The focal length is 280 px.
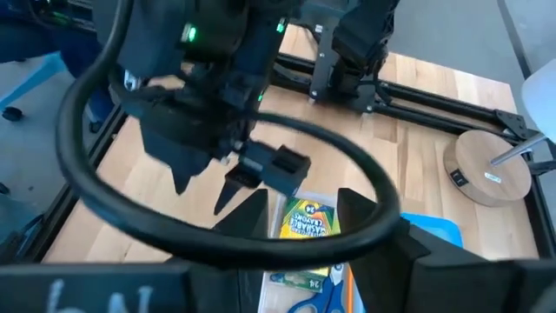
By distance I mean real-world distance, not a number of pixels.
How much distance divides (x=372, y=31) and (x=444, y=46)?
2.183m

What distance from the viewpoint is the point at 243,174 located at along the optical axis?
25.0 centimetres

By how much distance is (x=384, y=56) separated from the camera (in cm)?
43.0

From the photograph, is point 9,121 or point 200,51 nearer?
point 200,51

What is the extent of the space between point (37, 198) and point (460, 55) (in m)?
2.748

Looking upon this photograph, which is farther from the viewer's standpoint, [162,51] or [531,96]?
[531,96]

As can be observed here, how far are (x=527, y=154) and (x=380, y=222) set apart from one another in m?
0.654

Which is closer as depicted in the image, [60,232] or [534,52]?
[60,232]

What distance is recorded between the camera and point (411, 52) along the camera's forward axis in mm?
2035

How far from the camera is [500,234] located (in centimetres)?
46.4

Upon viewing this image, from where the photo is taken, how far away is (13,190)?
115.2 centimetres

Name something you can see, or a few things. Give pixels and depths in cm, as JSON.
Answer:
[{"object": "crayon box", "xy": [308, 218], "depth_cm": 39.4}]

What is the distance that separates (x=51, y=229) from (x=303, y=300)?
349 mm

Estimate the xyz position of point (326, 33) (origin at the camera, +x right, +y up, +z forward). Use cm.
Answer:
(10.7, 26.7, 60.8)

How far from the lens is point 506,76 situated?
2.046m

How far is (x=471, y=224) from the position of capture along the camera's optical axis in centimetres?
46.6

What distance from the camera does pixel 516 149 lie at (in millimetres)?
453

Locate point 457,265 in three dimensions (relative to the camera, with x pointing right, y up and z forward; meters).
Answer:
(0.032, -0.020, 0.049)
